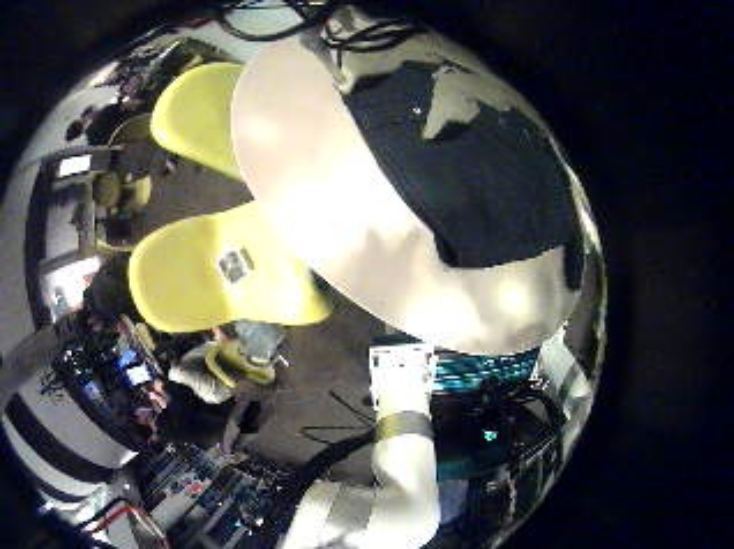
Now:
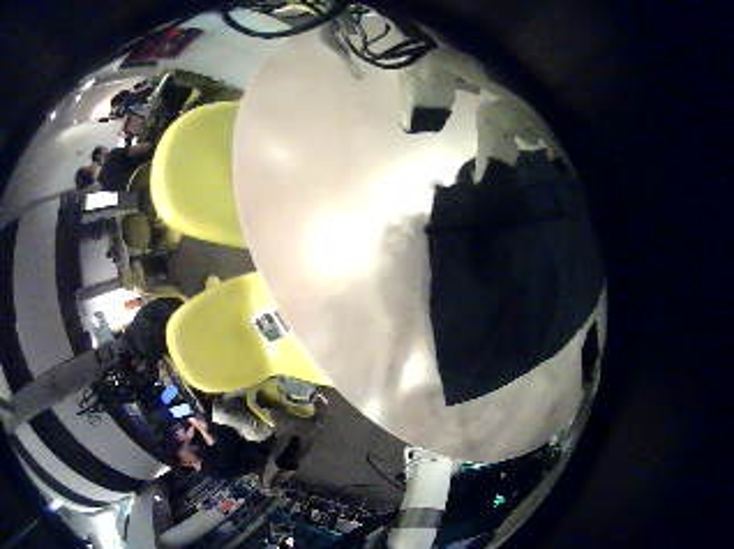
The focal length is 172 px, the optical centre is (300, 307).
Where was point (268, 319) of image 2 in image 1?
[233, 258]
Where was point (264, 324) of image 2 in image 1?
[228, 264]
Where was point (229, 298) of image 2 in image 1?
[195, 234]
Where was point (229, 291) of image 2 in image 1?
[195, 227]
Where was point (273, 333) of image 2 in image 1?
[237, 272]
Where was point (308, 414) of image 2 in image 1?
[268, 378]
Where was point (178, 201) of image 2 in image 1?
[175, 126]
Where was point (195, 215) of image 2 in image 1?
[186, 137]
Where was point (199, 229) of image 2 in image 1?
[188, 147]
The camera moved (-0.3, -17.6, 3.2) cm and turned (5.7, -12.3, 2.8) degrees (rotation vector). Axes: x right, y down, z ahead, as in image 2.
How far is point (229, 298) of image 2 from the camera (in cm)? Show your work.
Match in image 1: (195, 234)
Lens distortion: too large to triangulate
Depth by eye ≈ 68.5 cm
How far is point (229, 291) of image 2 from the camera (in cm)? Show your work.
Match in image 1: (195, 227)
Lens distortion: too large to triangulate
Depth by eye ≈ 67.0 cm
